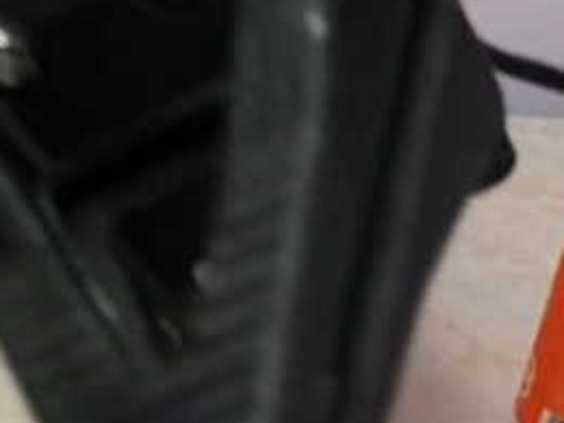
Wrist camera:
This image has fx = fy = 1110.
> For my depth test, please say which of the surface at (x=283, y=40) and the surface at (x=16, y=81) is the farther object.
surface at (x=16, y=81)
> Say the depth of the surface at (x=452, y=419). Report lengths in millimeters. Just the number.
465
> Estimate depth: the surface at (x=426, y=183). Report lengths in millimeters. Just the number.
109
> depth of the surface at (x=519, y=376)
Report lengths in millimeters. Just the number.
501
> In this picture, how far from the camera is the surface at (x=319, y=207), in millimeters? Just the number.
92
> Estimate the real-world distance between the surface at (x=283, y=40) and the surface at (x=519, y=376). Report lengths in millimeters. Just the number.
425
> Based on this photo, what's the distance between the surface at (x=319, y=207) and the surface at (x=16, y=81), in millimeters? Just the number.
45
